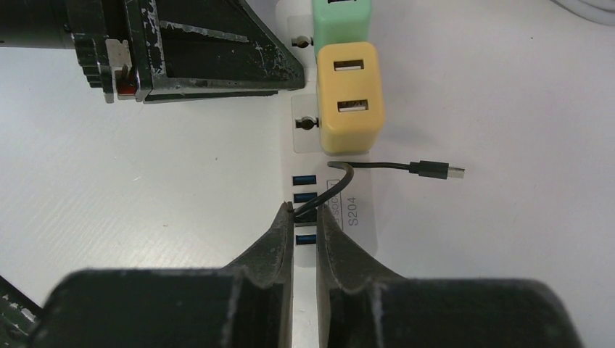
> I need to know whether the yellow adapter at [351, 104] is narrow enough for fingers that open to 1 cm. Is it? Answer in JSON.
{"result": false}
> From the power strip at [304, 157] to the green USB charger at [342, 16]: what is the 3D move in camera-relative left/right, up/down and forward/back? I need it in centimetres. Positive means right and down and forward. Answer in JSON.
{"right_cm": 1.7, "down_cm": -5.7, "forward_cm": -3.8}
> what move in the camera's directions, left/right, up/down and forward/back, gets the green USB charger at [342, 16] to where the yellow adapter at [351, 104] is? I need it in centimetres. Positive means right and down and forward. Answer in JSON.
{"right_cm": 0.3, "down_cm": 3.8, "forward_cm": -0.4}
